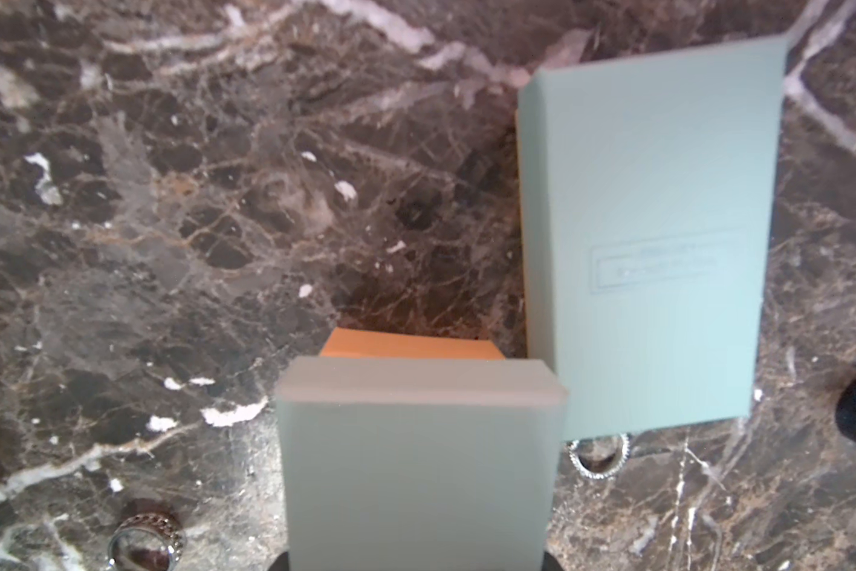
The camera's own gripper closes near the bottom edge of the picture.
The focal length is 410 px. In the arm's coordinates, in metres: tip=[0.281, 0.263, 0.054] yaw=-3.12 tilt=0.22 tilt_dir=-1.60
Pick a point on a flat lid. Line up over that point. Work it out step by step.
Flat lid: at (647, 230)
Going straight down, the gripper lands at: (414, 566)
Gap right in the image ≈ 0.051 m
Gap up in the image ≈ 0.071 m
Image right, in the arm's axes = (cos(yaw), sin(yaw)) = (cos(-3.12), sin(-3.12)) = (-1.000, -0.022)
Image up, in the arm's axes = (-sin(yaw), cos(yaw)) = (0.022, -1.000)
Move = gap right · image right + gap up · image up = 0.051 · (-1.000, -0.022) + 0.071 · (0.022, -1.000) = (-0.049, -0.072) m
New position = tip + move = (0.281, 0.263) + (-0.049, -0.072) = (0.232, 0.191) m
Length of the move = √((-0.049)² + (-0.072)²) = 0.087 m
Lined up before the move (within 0.02 m)? 0.087 ≥ 0.02, so no
